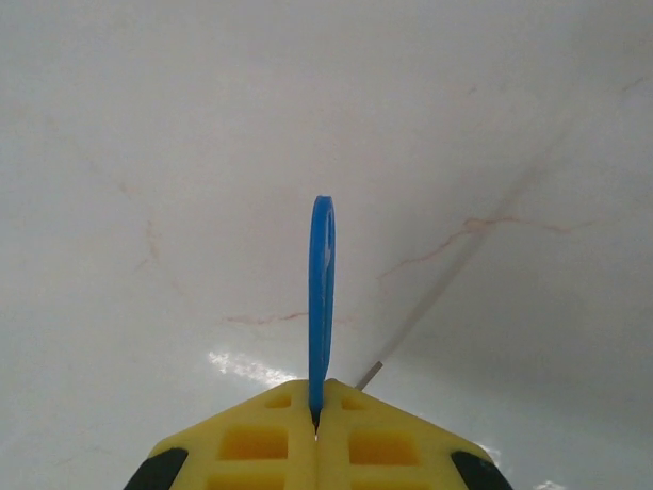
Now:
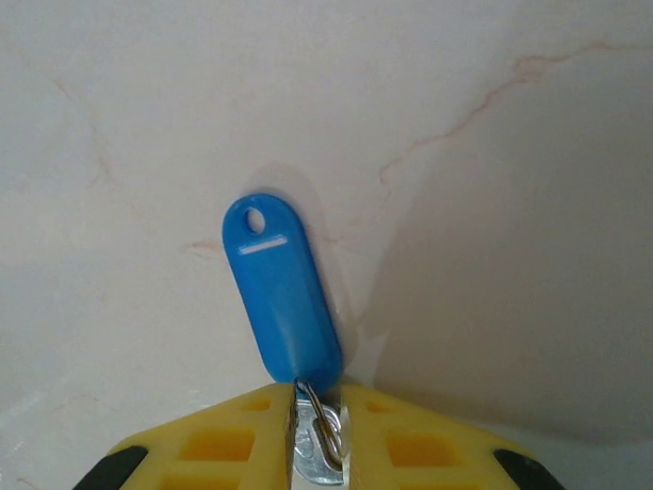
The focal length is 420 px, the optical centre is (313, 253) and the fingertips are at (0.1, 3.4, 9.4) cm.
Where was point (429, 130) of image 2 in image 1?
[413, 254]
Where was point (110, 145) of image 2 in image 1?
[162, 237]
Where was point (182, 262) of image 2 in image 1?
[217, 332]
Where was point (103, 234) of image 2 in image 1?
[145, 305]
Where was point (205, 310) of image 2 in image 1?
[233, 370]
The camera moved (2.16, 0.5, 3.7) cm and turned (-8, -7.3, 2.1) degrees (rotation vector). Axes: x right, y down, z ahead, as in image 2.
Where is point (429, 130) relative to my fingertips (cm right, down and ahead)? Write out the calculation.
Same point in image 1: (413, 254)
Lens distortion: small
Without the rotation = (413, 254) rotated by (8, 7.3, -2.1) degrees = (472, 189)
Parallax in y = 189 - 130 = 59 px
Pixels from centre = 189 - 253 = -64 px
Depth = (focal length * move down - pixels from centre * move ahead) / parallax = (420 * 0.5 - (-64) * 3.7) / 59 = (210 - (-236.8)) / 59 = 446.8 / 59 = 7.6 cm
Right of the camera = (x - centre x) * depth / focal length = (429 - 313) * 7.6 / 420 = 2.1 cm
Down from the camera = (y - centre y) * depth / focal length = (130 - 253) * 7.6 / 420 = -2.2 cm
Offset = (right, down, depth) - fingertips = (2.1, -2.2, 7.6) - (0.1, 3.4, 9.4) = (2.0, -5.6, -1.8) cm
Would the fingertips close on that exact spot? no
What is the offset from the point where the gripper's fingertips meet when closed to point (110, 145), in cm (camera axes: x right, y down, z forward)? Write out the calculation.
Same point in image 1: (162, 237)
Lens distortion: small
Without the rotation = (162, 237) rotated by (8, 7.3, -2.1) degrees = (217, 184)
Parallax in x = 217 - 110 = 107 px
Pixels from centre = 217 - 313 = -96 px
Depth = (focal length * move right - pixels from centre * move ahead) / parallax = (420 * 2.16 - (-96) * 3.7) / 107 = (907.2 - (-355.2)) / 107 = 1262.4 / 107 = 11.8 cm
Right of the camera = (x - centre x) * depth / focal length = (110 - 313) * 11.8 / 420 = -5.7 cm
Down from the camera = (y - centre y) * depth / focal length = (145 - 253) * 11.8 / 420 = -3.0 cm
Offset = (right, down, depth) - fingertips = (-5.7, -3.0, 11.8) - (0.1, 3.4, 9.4) = (-5.8, -6.4, 2.4) cm
Would the fingertips close on that exact spot? no
